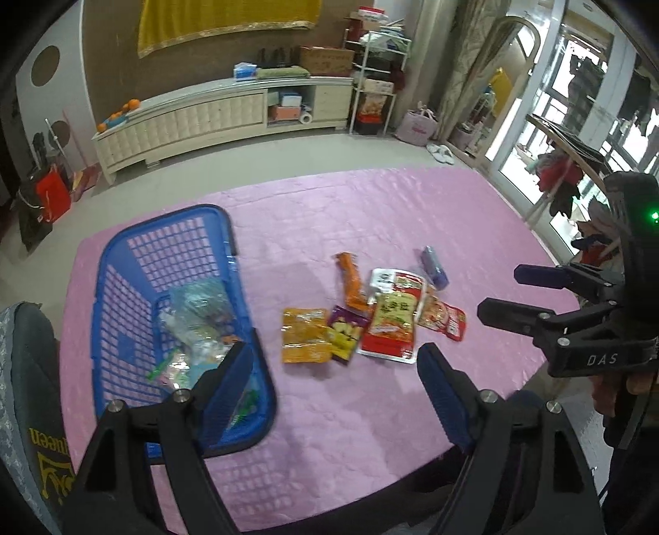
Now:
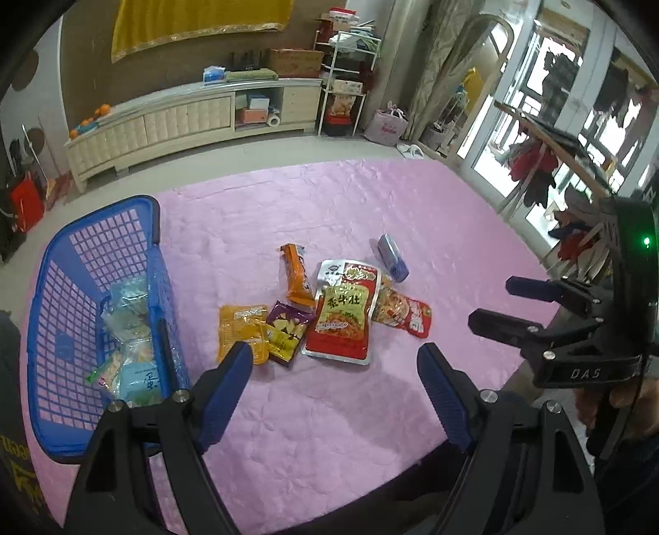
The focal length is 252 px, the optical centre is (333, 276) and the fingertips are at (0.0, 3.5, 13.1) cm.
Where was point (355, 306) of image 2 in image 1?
[404, 312]
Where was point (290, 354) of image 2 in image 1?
[348, 353]
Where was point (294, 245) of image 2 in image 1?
[349, 254]
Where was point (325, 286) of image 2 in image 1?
[378, 293]
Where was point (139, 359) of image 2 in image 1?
[210, 359]
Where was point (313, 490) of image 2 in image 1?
[362, 473]
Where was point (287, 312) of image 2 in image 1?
[345, 316]
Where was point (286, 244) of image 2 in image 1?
[341, 252]
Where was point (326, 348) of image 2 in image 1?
[379, 349]
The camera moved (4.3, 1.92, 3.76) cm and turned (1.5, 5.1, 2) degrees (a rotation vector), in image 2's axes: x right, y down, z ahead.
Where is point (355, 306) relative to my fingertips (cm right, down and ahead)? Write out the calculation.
Match in image 1: (404, 312)
Lens distortion: too large to triangulate
Depth ≈ 30.2 cm
Right of the camera = (x - centre x) × depth / focal length = (355 - 333) × 30.2 / 252 = 2.6 cm
Down from the camera = (y - centre y) × depth / focal length = (306 - 276) × 30.2 / 252 = 3.6 cm
Offset = (right, down, depth) - fingertips = (2.6, 3.6, 30.2) - (0.0, 3.5, 13.1) = (2.6, 0.1, 17.1) cm
If I closed now, would that point be between the fingertips? no
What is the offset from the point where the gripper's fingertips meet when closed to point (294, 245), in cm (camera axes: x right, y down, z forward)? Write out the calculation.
Match in image 1: (349, 254)
Lens distortion: small
With the camera's turn undone = (349, 254) rotated by (-1.5, -5.1, -2) degrees = (326, 261)
Parallax in x = 326 - 294 = 32 px
Pixels from centre = 326 - 333 = -7 px
Depth = (focal length × move right - pixels from centre × move ahead) / parallax = (252 × 4.3 - (-7) × 3.76) / 32 = (1083.6 - (-26.32)) / 32 = 1109.92 / 32 = 34.7 cm
Right of the camera = (x - centre x) × depth / focal length = (294 - 333) × 34.7 / 252 = -5.4 cm
Down from the camera = (y - centre y) × depth / focal length = (245 - 276) × 34.7 / 252 = -4.3 cm
Offset = (right, down, depth) - fingertips = (-5.4, -4.3, 34.7) - (0.0, 3.5, 13.1) = (-5.4, -7.8, 21.6) cm
If I closed now, would that point be between the fingertips? no
